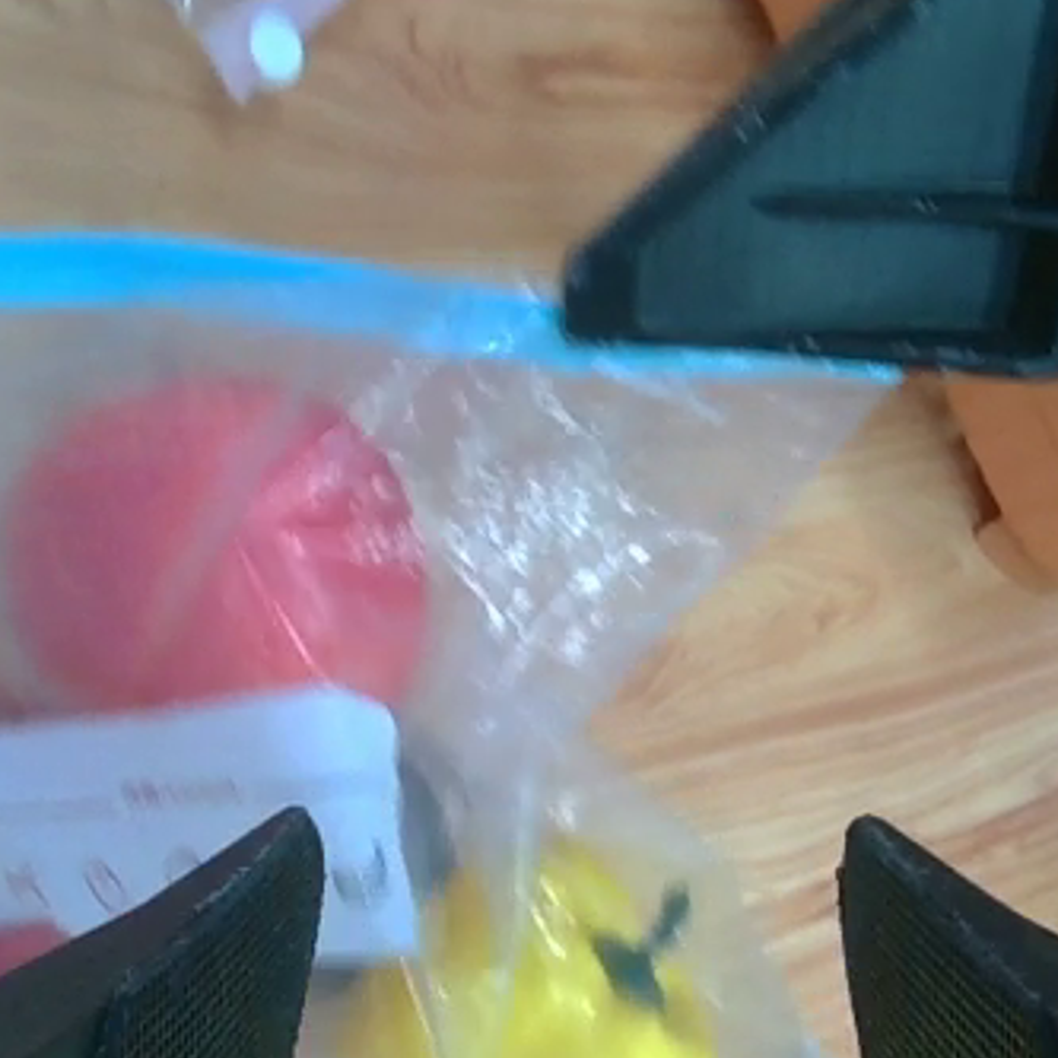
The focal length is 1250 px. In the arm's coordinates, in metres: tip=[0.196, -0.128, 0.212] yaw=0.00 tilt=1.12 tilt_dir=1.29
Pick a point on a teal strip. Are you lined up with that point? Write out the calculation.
Teal strip: at (506, 322)
Where the gripper would land if it went straight down: (188, 868)
Error right in the picture: about 0.008 m
Error up in the picture: about 0.085 m
Picture right, in the arm's axes = (cos(yaw), sin(yaw)) = (cos(0.00), sin(0.00)) = (1.000, 0.000)
Picture up, in the arm's axes = (-sin(yaw), cos(yaw)) = (0.000, 1.000)
Move = error right * picture right + error up * picture up = 0.008 * (1.000, 0.000) + 0.085 * (0.000, 1.000) = (0.008, 0.085) m
New position = tip + move = (0.196, -0.128) + (0.008, 0.085) = (0.204, -0.043) m
Length of the move = sqrt(0.008^2 + 0.085^2) = 0.085 m
Lined up (within 0.02 m)? 0.085 >= 0.02, so no
